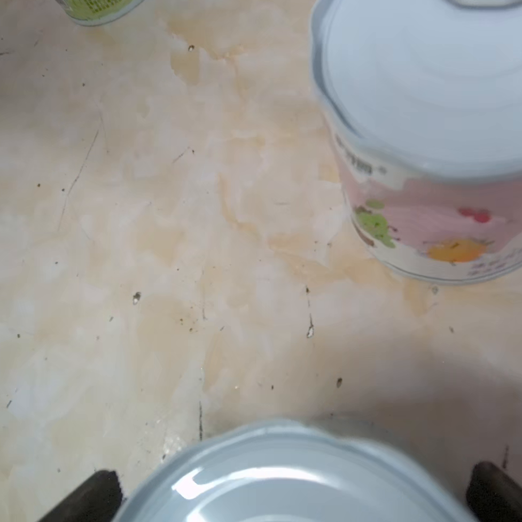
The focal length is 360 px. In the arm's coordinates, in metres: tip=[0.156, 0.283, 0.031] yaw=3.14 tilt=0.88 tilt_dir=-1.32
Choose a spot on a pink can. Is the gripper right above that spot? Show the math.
Pink can: at (491, 87)
Where the gripper would land: (308, 475)
Offset right in the picture ≈ 0.054 m
Offset up in the picture ≈ 0.070 m
Picture right, in the arm's axes = (cos(yaw), sin(yaw)) = (cos(3.14), sin(3.14)) = (-1.000, 0.002)
Picture up, in the arm's axes = (-sin(yaw), cos(yaw)) = (-0.002, -1.000)
Move = offset right × picture right + offset up × picture up = 0.054 × (-1.000, 0.002) + 0.070 × (-0.002, -1.000) = (-0.054, -0.070) m
New position = tip + move = (0.156, 0.283) + (-0.054, -0.070) = (0.102, 0.213) m
Length of the move = √((-0.054)² + (-0.070)²) = 0.088 m
Lined up (within 0.02 m)? 0.088 ≥ 0.02, so no
